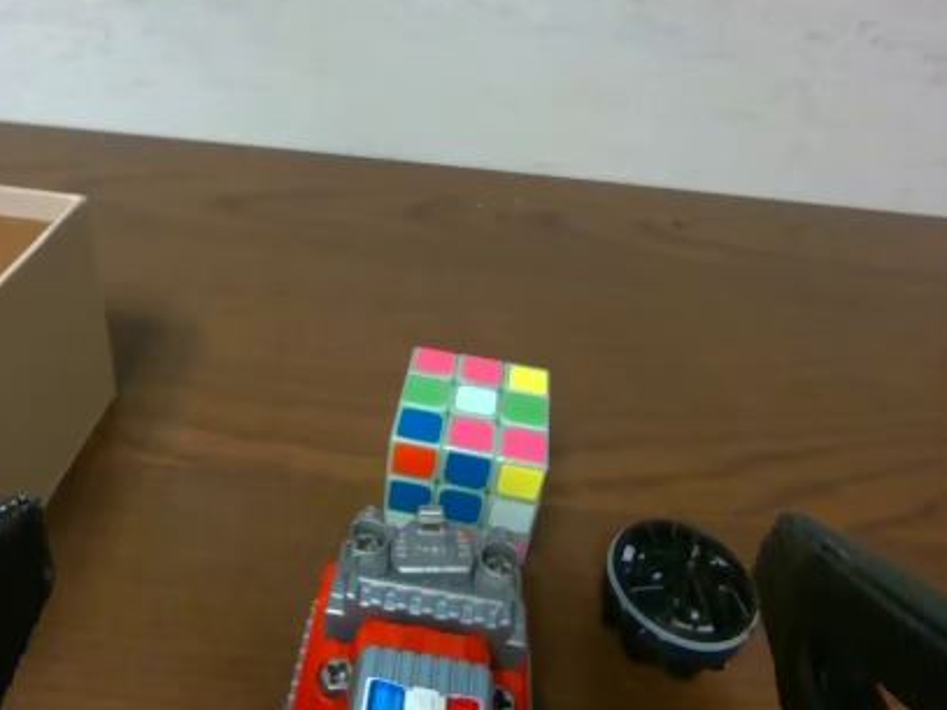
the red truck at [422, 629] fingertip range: 11.1 cm.
